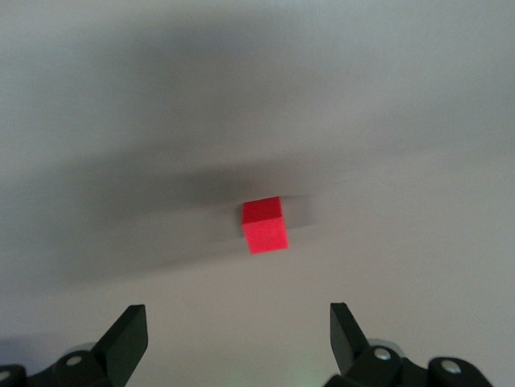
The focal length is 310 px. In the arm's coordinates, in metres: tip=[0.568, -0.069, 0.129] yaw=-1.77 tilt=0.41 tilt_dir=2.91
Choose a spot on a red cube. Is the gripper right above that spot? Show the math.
Red cube: at (263, 225)
Where the gripper would land: (247, 183)
Error right in the image ≈ 0.015 m
Error up in the image ≈ -0.023 m
Image right, in the arm's axes = (cos(yaw), sin(yaw)) = (cos(-1.77), sin(-1.77)) = (-0.198, -0.980)
Image up, in the arm's axes = (-sin(yaw), cos(yaw)) = (0.980, -0.198)
Move = error right · image right + error up · image up = 0.015 · (-0.198, -0.980) + (-0.023) · (0.980, -0.198) = (-0.026, -0.010) m
Target = tip + move = (0.568, -0.069) + (-0.026, -0.010) = (0.542, -0.079) m
Length of the move = √((-0.026)² + (-0.010)²) = 0.028 m
Lined up (within 0.02 m)? 0.028 ≥ 0.02, so no
